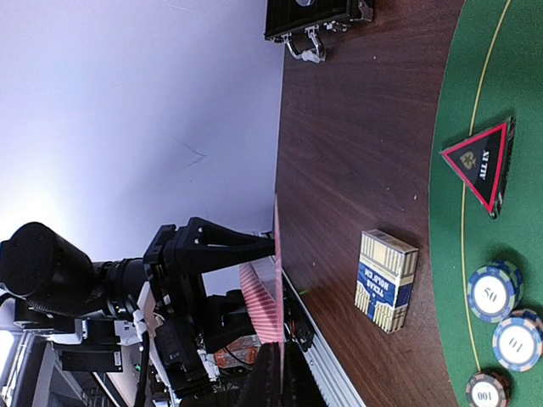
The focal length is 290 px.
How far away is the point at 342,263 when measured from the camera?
372mm

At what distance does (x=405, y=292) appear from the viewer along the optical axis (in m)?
0.24

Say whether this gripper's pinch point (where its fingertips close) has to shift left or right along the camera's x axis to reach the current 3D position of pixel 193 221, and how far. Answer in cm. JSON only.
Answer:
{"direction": "left", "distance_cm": 7.2}

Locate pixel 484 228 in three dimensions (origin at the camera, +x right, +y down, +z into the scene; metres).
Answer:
(0.149, 0.020, 0.169)

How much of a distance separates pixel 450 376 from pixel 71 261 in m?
0.32

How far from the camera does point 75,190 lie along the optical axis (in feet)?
1.73

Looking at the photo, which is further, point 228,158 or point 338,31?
point 228,158

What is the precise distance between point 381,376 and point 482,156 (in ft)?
0.90

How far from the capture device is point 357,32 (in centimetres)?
28.6

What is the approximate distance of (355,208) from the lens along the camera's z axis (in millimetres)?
334

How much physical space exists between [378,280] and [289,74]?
14.96 inches

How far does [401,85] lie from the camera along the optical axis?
0.24 m

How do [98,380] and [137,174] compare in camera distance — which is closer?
[137,174]

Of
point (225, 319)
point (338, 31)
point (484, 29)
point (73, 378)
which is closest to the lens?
point (484, 29)

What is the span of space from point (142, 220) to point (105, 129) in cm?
22.0

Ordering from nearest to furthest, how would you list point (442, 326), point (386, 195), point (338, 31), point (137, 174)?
point (442, 326) → point (386, 195) → point (338, 31) → point (137, 174)

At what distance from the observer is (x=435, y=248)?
0.22m

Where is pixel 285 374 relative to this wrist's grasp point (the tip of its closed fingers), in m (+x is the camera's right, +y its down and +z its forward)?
(0.001, -0.004, -0.018)

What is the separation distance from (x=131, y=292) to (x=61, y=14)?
549 mm

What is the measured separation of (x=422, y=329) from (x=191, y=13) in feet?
2.01

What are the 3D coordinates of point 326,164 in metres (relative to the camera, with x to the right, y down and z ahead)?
(0.070, -0.050, 0.394)

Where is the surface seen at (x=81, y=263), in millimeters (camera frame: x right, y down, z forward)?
(-147, 47, 180)

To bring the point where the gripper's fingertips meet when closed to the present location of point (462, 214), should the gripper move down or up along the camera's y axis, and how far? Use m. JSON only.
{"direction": "up", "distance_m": 0.045}

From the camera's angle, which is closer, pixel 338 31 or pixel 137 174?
pixel 338 31

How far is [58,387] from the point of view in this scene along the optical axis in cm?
279.8

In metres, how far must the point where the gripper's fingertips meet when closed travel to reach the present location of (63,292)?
0.17

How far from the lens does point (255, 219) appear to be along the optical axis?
2.236 ft
